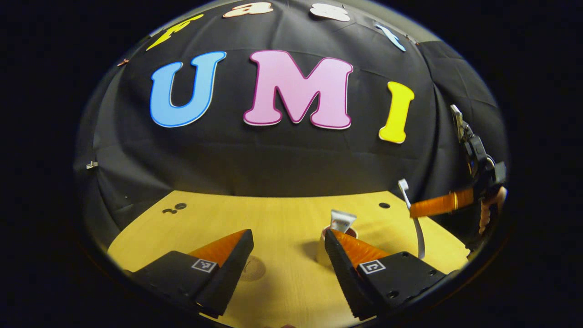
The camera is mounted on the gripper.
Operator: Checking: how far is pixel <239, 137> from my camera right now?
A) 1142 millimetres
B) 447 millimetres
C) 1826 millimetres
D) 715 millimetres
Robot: B
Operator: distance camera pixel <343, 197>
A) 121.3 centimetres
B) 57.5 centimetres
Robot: B
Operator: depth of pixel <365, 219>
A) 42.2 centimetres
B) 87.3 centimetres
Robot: A
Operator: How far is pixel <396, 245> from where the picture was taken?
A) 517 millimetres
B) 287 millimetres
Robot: B
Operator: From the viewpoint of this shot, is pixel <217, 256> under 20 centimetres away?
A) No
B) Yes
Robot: B
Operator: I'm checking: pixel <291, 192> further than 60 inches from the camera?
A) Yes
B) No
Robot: B
